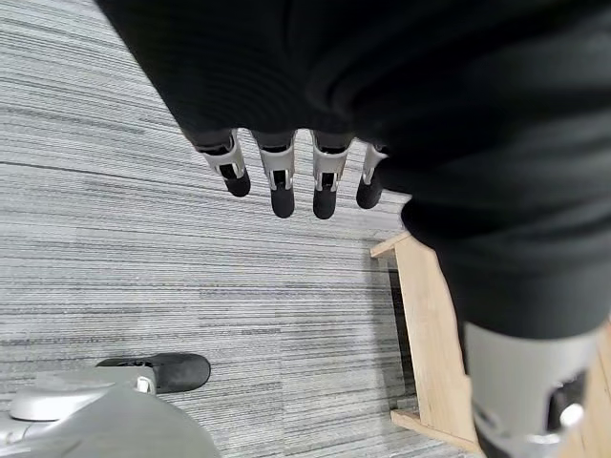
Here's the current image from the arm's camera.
How far away from the viewer does point (x=386, y=177) sit? A rough figure will do. Tell me briefly.
Maybe 66 mm.
When you look at this picture and think about how far things are from the camera, which would you say is nearer, point (x=492, y=431) or point (x=319, y=25)? Answer in a sentence.
That's point (x=319, y=25).
What distance separates point (x=126, y=281) from the camera? A rough figure will do. Answer in a sentence.
The camera is 536 mm from point (x=126, y=281).
Give the depth of point (x=215, y=341) relative to the camera. A rough figure will do. Tell me briefly.
555 mm, roughly.
Quick one: depth of point (x=350, y=427)? A rough figure will do. Answer in a sentence.
Point (x=350, y=427) sits about 618 mm away.
How much distance separates the camera from point (x=289, y=135)? A rough figure will do. Answer in a sentence.
I'd say 126 mm.
Roughly how far is point (x=215, y=341) from point (x=126, y=281) in the actual scene? A rough figure will do. Tell me briefly.
191 mm or so.
